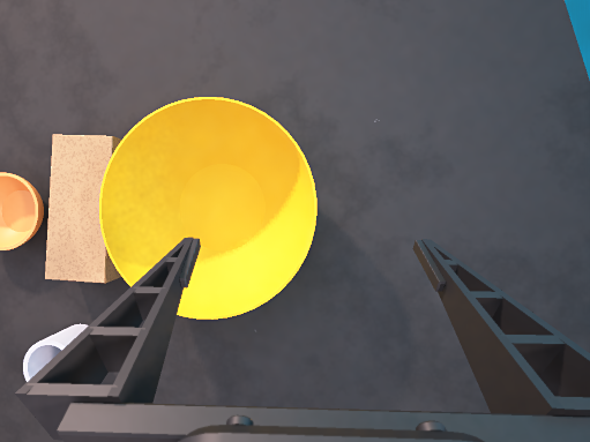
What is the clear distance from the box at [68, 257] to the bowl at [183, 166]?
About 0.6in.

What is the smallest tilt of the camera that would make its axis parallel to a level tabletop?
About 87 degrees.

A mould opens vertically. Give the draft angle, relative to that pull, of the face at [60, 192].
About 90 degrees.

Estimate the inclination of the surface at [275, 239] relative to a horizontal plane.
About 39 degrees.

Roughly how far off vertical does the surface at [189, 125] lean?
About 35 degrees.

